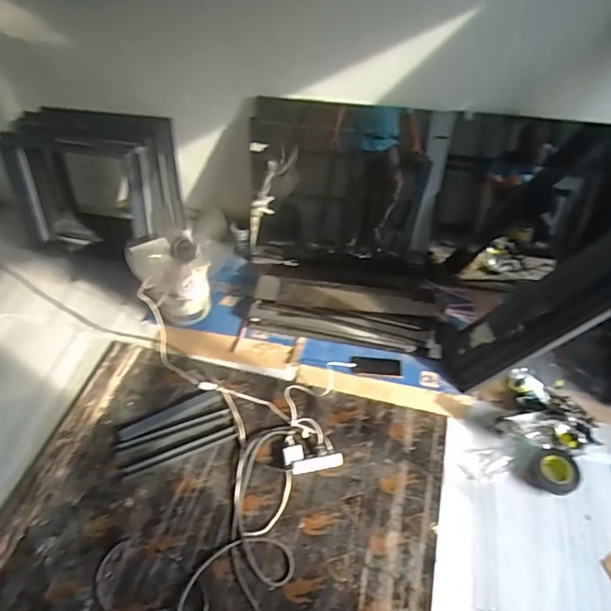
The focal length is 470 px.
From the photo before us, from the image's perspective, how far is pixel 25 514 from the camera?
1.342m

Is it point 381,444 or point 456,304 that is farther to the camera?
point 456,304

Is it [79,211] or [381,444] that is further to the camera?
[79,211]

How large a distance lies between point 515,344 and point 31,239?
79.66 inches

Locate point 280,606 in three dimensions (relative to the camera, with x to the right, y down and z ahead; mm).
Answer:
(-64, 769, 1194)

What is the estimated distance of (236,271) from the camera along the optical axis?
78.78 inches

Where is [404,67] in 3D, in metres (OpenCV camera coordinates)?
(0.329, -0.788, 1.547)

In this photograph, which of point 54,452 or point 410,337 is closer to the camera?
point 54,452

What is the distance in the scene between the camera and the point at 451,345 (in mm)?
1696

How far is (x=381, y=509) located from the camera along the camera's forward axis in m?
1.342

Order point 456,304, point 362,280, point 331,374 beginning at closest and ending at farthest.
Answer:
point 331,374 → point 456,304 → point 362,280

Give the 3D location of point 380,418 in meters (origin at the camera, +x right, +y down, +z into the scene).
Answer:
(0.244, 0.368, 1.523)

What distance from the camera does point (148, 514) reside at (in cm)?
133.7

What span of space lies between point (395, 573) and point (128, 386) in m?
1.030

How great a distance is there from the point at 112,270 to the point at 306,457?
1124 millimetres

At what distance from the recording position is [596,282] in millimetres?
1310

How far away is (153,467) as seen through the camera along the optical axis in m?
1.421

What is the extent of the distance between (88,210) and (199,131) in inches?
32.28

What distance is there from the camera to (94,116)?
6.418 ft

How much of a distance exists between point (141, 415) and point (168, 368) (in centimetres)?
21.0

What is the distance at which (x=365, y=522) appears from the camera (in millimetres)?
1318

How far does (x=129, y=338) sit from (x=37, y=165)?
888mm

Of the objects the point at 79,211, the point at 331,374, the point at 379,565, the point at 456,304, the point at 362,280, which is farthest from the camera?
the point at 79,211
